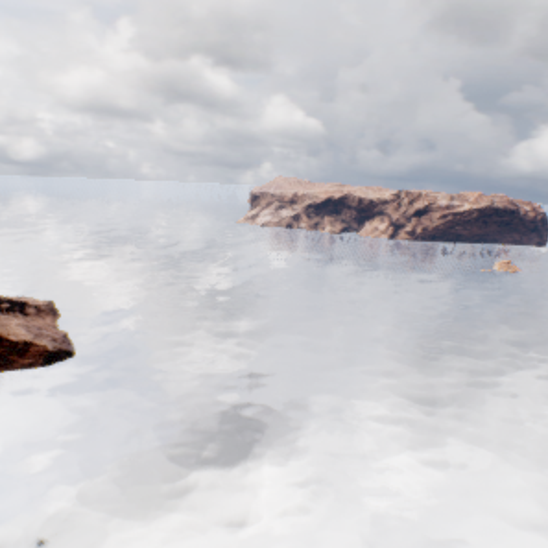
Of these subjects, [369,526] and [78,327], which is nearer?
[369,526]

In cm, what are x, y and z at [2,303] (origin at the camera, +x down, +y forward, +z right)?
(357, 7141, -3354)

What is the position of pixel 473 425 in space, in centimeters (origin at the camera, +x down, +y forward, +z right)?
(1388, 5565, 1820)

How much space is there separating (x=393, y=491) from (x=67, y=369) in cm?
3631

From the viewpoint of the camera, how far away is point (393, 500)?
42.5m

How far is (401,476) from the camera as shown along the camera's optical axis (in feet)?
150

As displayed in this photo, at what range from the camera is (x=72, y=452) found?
150 ft

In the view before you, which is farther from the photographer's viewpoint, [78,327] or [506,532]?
[78,327]

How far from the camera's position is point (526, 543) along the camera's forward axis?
128 feet

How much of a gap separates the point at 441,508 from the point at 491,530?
343 cm

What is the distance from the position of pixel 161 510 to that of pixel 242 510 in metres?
5.41

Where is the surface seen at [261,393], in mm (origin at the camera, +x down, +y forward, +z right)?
(11958, 59530, -1467)

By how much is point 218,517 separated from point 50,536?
10.5m

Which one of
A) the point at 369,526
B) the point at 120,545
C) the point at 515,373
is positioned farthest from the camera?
the point at 515,373

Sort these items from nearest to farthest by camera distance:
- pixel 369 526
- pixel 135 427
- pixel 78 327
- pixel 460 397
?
pixel 369 526 → pixel 135 427 → pixel 460 397 → pixel 78 327

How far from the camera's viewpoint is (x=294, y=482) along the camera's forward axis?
43939 millimetres

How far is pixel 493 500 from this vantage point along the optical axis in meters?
43.5

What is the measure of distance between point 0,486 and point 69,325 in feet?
127

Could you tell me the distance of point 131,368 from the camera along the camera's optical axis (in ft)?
210

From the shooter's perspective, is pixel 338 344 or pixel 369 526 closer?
pixel 369 526

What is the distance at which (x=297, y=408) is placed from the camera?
186 ft

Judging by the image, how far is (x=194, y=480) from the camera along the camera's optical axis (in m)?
43.2

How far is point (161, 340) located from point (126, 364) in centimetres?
934
